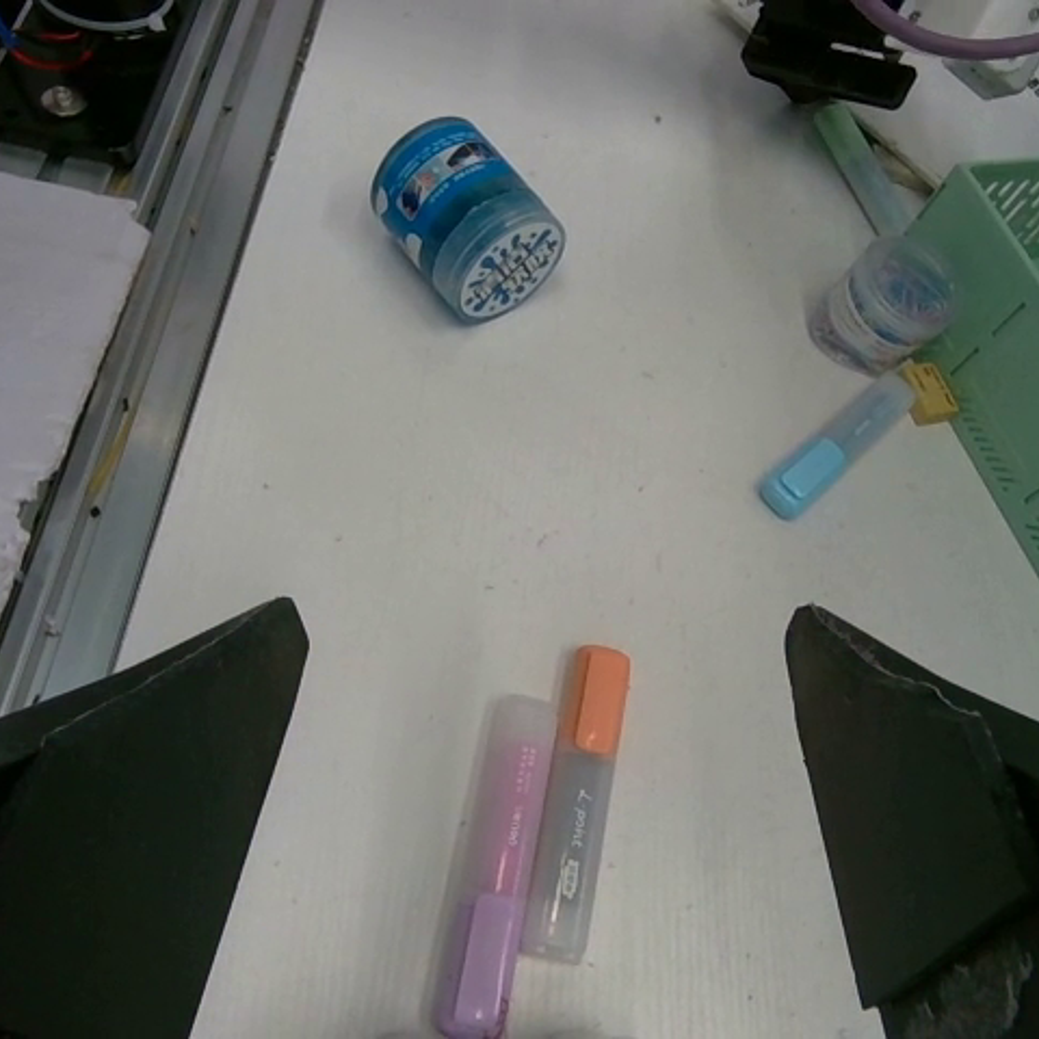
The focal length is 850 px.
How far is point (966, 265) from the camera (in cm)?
43.7
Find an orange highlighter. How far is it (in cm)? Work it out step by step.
Location: (600, 680)
Edges: (551, 957), (606, 648)
Size in pixels = sqrt((606 - 551)**2 + (957 - 648)**2) = 314 px
Real size ~ 11.4 cm
Depth = focal length * real size / size in pixels = 850 * 11.4 / 314 = 30.9 cm
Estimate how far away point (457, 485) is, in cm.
37.7
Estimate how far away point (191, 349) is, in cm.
38.2
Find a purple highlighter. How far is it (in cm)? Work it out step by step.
Location: (483, 940)
Edges: (466, 864), (528, 875)
Size in pixels = sqrt((528 - 466)**2 + (875 - 864)**2) = 63 px
Real size ~ 2.2 cm
Depth = focal length * real size / size in pixels = 850 * 2.2 / 63 = 29.7 cm
